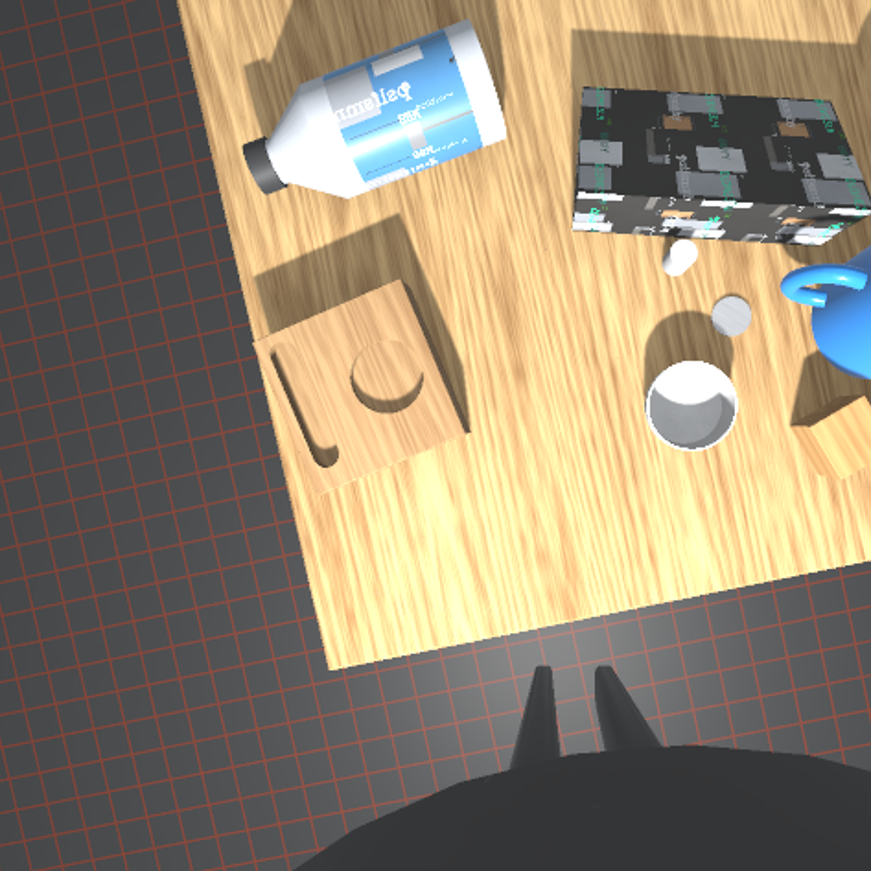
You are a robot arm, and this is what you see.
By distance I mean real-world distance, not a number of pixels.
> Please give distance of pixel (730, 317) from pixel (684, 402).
about 6.0 cm
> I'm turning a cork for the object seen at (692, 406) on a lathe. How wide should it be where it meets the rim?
about 5.1 cm
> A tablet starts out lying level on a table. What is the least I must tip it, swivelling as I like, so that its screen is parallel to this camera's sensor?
about 8°
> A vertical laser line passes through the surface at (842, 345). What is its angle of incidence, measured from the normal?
about 86°
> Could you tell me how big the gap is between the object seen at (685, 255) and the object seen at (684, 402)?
about 5.5 cm
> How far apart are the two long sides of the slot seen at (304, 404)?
about 1.6 cm
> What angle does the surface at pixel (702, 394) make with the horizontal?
about 0°
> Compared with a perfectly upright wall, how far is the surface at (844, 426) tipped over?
about 90°
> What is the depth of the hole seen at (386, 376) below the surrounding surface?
about 0.7 cm
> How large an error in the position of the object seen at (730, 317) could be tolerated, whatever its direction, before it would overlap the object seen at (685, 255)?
about 2.8 cm
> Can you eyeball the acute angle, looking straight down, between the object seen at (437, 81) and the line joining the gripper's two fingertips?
about 19°
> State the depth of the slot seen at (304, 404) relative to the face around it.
about 1.0 cm
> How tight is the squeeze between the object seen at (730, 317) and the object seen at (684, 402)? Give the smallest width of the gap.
about 2.6 cm
